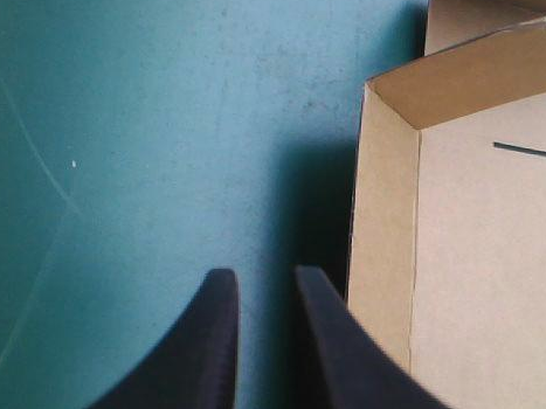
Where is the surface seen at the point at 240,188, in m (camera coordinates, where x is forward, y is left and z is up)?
(0.355, 0.020, 0.010)

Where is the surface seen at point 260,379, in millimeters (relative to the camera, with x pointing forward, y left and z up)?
(343, 7, -100)

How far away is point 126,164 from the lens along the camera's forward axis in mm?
334

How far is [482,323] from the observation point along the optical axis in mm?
390

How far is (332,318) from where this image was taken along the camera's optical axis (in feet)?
0.315

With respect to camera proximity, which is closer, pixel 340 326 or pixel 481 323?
pixel 340 326

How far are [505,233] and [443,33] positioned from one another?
0.144 m

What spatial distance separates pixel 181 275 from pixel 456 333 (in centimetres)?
18.1

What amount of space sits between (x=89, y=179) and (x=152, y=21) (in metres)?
0.106

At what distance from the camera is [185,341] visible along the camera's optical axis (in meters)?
0.088

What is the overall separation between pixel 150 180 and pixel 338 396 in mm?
277

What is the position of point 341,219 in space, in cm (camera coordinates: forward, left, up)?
(37.4, -4.4, -0.9)

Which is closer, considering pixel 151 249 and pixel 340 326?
pixel 340 326

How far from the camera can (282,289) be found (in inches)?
13.96

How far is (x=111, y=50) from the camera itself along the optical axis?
0.340 m

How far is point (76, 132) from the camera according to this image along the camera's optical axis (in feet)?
1.073

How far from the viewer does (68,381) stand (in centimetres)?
31.0

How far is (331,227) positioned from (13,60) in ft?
0.698

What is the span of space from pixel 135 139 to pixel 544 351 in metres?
0.302

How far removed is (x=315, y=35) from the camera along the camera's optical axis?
1.272 ft

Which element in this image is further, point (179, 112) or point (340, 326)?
point (179, 112)
